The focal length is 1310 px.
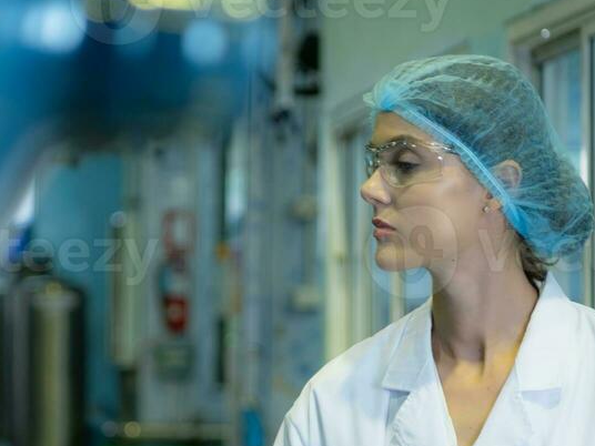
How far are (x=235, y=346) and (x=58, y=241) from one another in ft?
6.32

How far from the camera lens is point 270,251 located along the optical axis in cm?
521

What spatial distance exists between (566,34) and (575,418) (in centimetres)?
168

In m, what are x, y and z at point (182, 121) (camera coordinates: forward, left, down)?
(6.43, 0.57, -0.50)

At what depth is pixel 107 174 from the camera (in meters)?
7.09

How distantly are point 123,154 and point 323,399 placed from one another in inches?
226

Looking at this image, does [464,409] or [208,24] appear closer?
[464,409]

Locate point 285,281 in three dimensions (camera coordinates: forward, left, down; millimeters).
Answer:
(5070, 47, 226)

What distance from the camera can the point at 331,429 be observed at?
136 centimetres

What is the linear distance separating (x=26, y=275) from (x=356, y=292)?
10.1 feet

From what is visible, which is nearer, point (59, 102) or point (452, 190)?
point (452, 190)

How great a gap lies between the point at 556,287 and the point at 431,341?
144 mm

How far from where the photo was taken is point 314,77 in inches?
190

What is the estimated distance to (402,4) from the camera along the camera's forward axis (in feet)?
12.5

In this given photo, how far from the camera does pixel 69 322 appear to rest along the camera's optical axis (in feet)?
23.9

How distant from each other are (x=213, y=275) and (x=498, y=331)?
5.59 metres

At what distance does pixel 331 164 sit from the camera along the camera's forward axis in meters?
4.66

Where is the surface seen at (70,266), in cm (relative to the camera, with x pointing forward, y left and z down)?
(731, 128, 25)

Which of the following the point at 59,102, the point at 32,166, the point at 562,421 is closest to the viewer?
the point at 562,421

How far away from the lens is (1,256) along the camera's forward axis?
245 inches

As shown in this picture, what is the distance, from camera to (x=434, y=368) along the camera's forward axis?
4.59ft

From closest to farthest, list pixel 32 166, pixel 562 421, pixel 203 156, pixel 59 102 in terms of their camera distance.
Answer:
1. pixel 562 421
2. pixel 32 166
3. pixel 59 102
4. pixel 203 156

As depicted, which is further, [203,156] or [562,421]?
[203,156]
